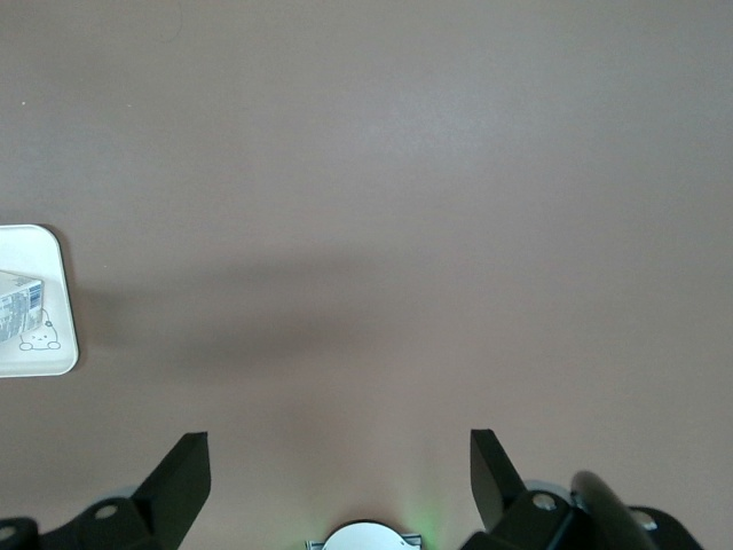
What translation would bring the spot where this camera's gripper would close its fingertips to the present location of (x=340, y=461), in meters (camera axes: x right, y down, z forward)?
(-0.033, 0.224, 0.516)

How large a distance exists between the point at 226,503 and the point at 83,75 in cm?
64.9

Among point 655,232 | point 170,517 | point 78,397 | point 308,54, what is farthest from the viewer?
point 78,397

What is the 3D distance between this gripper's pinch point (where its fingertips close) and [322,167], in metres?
0.48

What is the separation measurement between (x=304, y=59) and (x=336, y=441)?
54.2 cm

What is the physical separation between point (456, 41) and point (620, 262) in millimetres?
374

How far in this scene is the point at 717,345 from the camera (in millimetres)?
642

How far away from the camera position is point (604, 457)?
67.9 centimetres

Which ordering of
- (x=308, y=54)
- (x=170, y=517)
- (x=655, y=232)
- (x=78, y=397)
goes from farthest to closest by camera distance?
1. (x=78, y=397)
2. (x=655, y=232)
3. (x=308, y=54)
4. (x=170, y=517)

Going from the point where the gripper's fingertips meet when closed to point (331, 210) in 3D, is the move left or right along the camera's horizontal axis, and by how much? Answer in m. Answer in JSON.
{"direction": "left", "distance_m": 0.040}

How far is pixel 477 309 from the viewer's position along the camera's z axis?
0.63 meters

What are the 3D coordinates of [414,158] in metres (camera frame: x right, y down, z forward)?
(0.059, -0.157, 0.590)

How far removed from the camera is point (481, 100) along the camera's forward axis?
574 millimetres

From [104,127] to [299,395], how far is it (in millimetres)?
455

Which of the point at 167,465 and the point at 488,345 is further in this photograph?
the point at 488,345

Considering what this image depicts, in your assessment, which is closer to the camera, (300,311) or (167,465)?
(167,465)

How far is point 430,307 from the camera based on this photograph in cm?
63.1

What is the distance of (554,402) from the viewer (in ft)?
2.17

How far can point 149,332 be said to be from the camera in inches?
25.12

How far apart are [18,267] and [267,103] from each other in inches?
16.44

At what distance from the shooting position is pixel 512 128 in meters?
0.58

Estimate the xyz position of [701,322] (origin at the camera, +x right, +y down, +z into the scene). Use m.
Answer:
(0.481, 0.066, 0.635)

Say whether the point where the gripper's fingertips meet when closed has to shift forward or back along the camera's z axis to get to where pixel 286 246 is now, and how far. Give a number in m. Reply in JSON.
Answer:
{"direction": "forward", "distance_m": 0.450}

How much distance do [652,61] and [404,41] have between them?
31.9 cm

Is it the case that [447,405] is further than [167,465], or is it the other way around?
[447,405]

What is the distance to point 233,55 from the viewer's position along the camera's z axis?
565mm

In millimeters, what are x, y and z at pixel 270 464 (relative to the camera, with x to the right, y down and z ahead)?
(-152, 290, 680)
